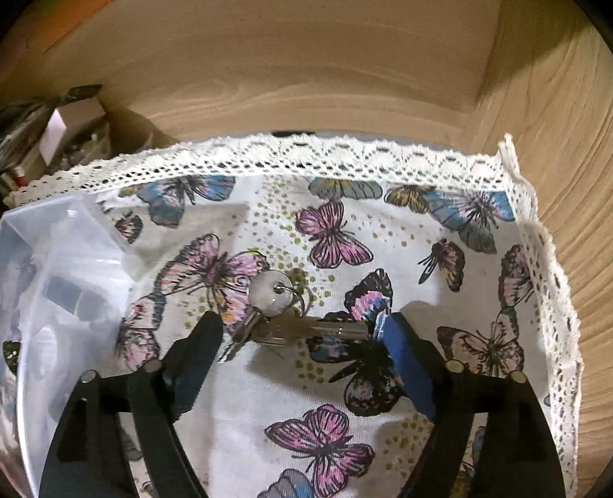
What's the camera depth reading for the butterfly-print cloth @ (x=448, y=293)? 13.4 cm.
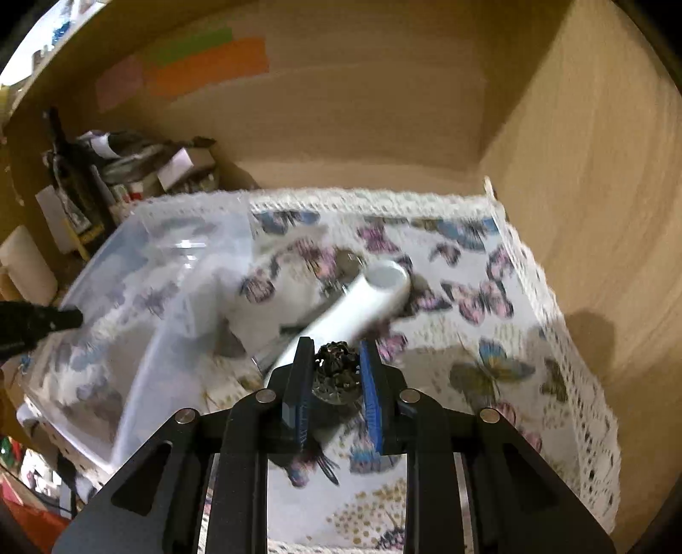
What's the camera depth reading for the small dark ornament @ (x=337, y=375)? 11.3 cm.
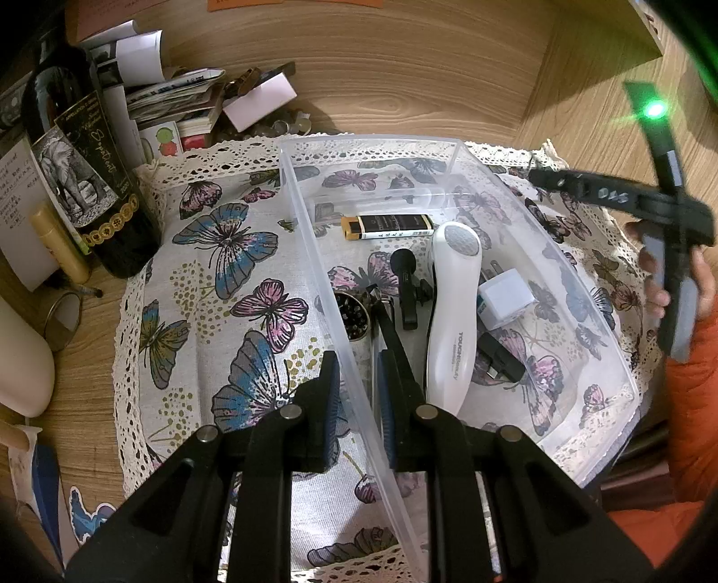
What's the camera depth reading for the white plug adapter @ (x=505, y=301)? 16.9 cm.
